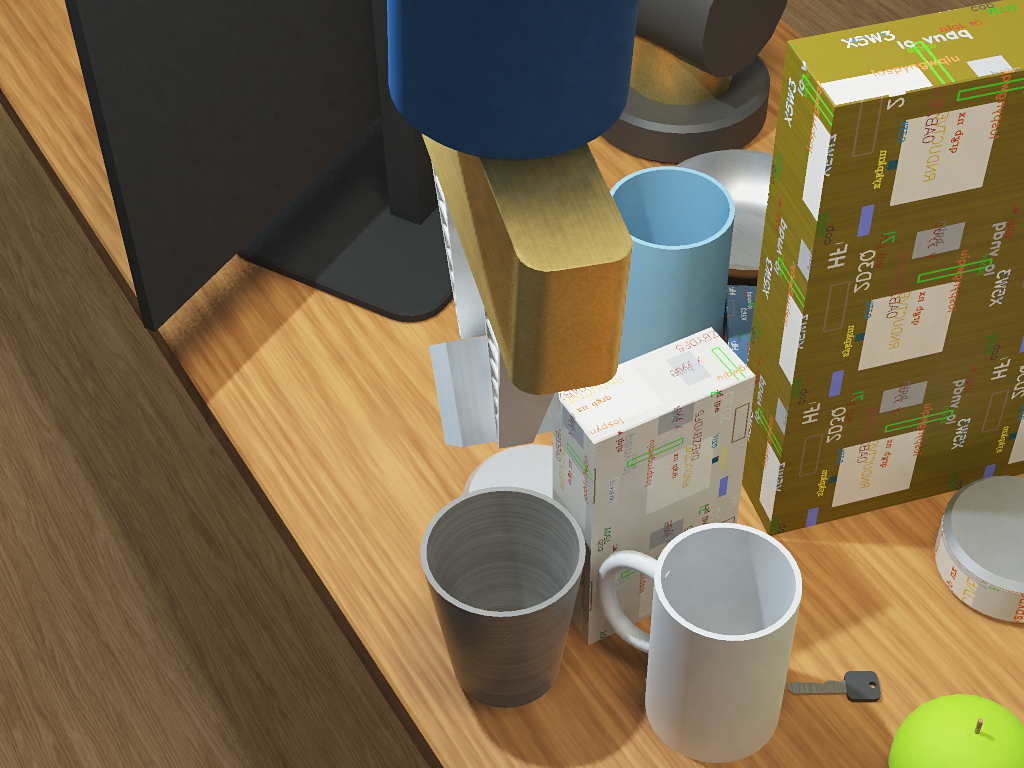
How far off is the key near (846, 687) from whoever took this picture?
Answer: Estimated at 89.3 cm.
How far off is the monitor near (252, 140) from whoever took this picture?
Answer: Estimated at 98.0 cm.
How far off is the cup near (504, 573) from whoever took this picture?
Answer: Estimated at 90.5 cm.
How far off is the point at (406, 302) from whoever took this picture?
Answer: Estimated at 110.0 cm.
